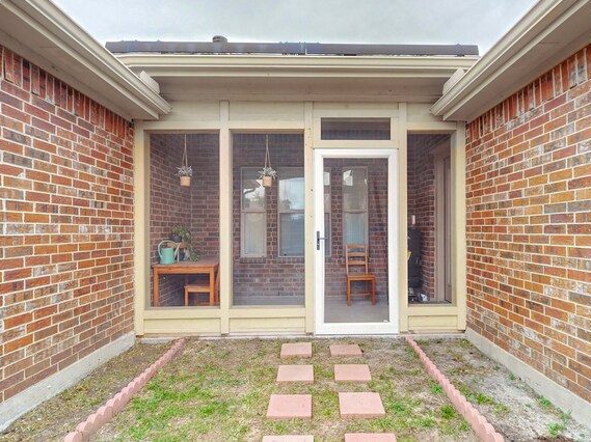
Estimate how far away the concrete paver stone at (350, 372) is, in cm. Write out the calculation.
Endpoints: (334, 373), (370, 373)
True size ~ 31.0 cm
Size in the image = 370 - 334 = 36 px
Focal length ~ 310 px
Distance from the camera = focal length * true size / size in the image = 310 * 31.0 / 36 = 266.9 cm
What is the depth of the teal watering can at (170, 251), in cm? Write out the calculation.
Endpoints: (168, 239), (168, 264)
True size ~ 31.8 cm
Size in the image = 264 - 239 = 25 px
Distance from the camera = focal length * true size / size in the image = 310 * 31.8 / 25 = 394.3 cm
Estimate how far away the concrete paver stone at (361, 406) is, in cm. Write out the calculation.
Endpoints: (338, 405), (383, 405)
True size ~ 31.2 cm
Size in the image = 383 - 338 = 45 px
Distance from the camera = focal length * true size / size in the image = 310 * 31.2 / 45 = 214.9 cm
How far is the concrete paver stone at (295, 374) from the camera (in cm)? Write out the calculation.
Endpoints: (277, 373), (313, 373)
True size ~ 31.0 cm
Size in the image = 313 - 277 = 36 px
Distance from the camera = focal length * true size / size in the image = 310 * 31.0 / 36 = 266.9 cm
